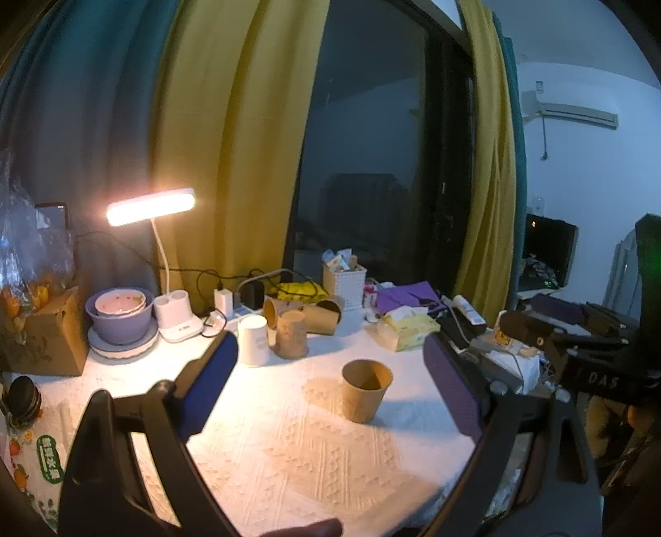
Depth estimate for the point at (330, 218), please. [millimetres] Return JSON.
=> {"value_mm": 900}
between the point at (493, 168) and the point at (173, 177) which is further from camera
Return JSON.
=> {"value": "point at (493, 168)"}
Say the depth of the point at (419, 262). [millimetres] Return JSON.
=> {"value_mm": 1262}
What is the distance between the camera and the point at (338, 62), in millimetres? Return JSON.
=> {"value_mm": 767}
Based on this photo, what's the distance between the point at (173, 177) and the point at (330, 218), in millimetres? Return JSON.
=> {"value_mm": 579}
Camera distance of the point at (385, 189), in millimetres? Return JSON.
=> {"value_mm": 1051}
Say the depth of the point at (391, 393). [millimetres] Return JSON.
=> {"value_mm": 393}
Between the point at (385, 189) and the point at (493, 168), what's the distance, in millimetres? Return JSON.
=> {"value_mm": 570}
